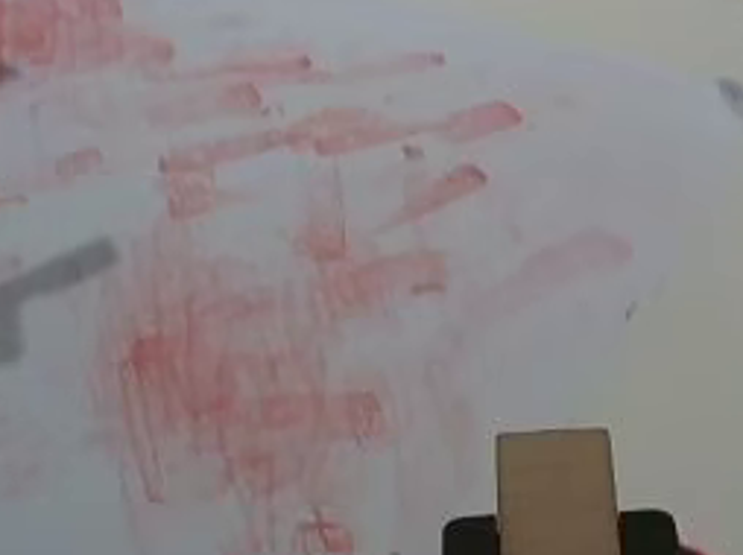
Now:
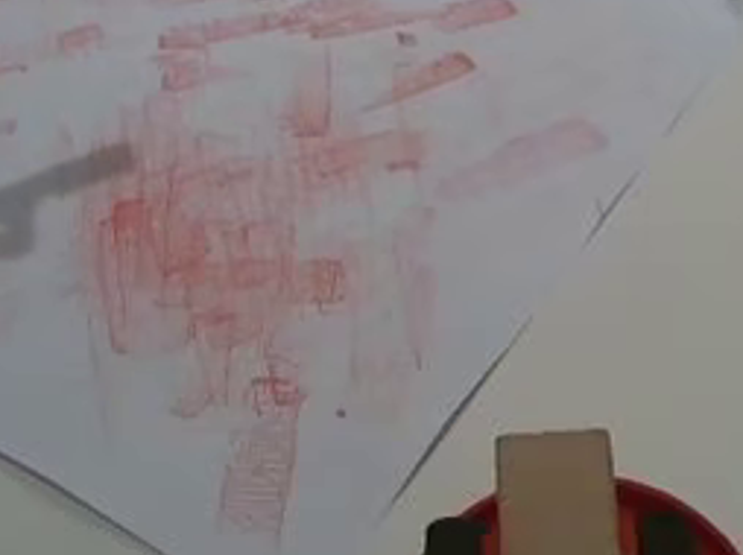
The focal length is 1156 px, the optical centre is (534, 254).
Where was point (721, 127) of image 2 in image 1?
[739, 232]
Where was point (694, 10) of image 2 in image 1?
[699, 110]
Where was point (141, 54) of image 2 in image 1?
[144, 178]
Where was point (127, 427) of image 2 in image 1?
out of view
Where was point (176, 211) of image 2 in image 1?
[199, 347]
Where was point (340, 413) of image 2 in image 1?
out of view
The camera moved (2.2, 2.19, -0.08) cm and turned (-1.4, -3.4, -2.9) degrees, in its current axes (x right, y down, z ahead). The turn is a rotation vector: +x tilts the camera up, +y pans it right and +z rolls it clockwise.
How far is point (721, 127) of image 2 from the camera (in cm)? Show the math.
Same point in image 1: (739, 232)
Lens distortion: small
Corrected for the turn = (739, 232) rotated by (1.4, 3.4, 2.9) degrees = (812, 216)
Disparity in x = 812 - 721 = 91 px
Pixels from centre = 812 - 534 = 278 px
Depth = (focal length · move right - pixels from centre · move ahead) / disparity = (1156 · 2.2 - 278 · (-0.08)) / 91 = (2543.2 - (-22.24)) / 91 = 2565.44 / 91 = 28.2 cm
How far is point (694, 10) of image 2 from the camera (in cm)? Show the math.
Same point in image 1: (699, 110)
Lens distortion: small
Corrected for the turn = (699, 110) rotated by (1.4, 3.4, 2.9) degrees = (778, 90)
Disparity in x = 778 - 694 = 84 px
Pixels from centre = 778 - 534 = 244 px
Depth = (focal length · move right - pixels from centre · move ahead) / disparity = (1156 · 2.2 - 244 · (-0.08)) / 84 = (2543.2 - (-19.52)) / 84 = 2562.72 / 84 = 30.5 cm
